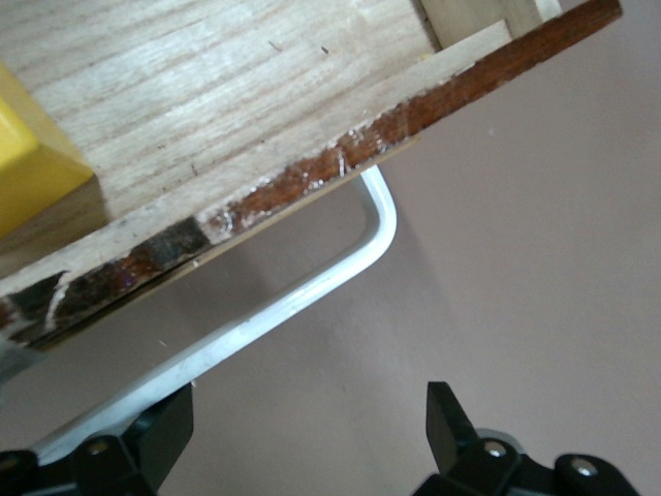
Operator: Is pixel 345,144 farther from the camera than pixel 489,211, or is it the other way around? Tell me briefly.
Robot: Pixel 489,211, by depth.
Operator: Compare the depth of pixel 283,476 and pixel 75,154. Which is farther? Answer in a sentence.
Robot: Pixel 283,476 is the farther one.
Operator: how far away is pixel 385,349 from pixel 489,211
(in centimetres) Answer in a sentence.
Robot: That's roughly 13.9 centimeters.
